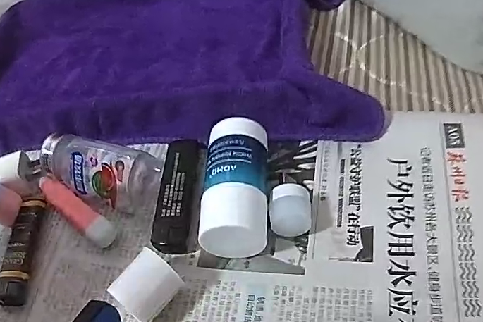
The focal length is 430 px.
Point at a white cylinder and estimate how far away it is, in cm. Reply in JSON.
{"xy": [234, 201], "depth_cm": 21.9}
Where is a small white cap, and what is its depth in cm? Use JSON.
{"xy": [148, 283], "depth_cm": 20.0}
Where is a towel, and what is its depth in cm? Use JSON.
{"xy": [160, 54], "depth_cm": 34.8}
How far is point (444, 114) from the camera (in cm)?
28.2
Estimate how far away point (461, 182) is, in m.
0.251
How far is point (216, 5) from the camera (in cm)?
39.4
